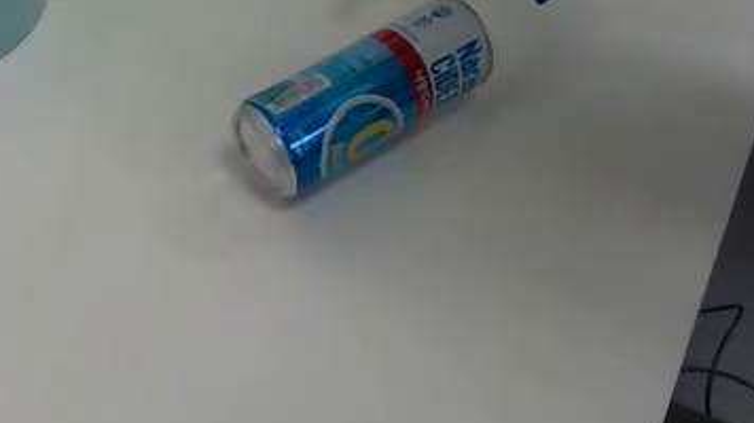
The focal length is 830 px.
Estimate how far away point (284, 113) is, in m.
0.39
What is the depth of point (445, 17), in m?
0.42
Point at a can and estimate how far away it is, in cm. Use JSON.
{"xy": [314, 125], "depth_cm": 39.2}
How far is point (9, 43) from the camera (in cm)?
49.7
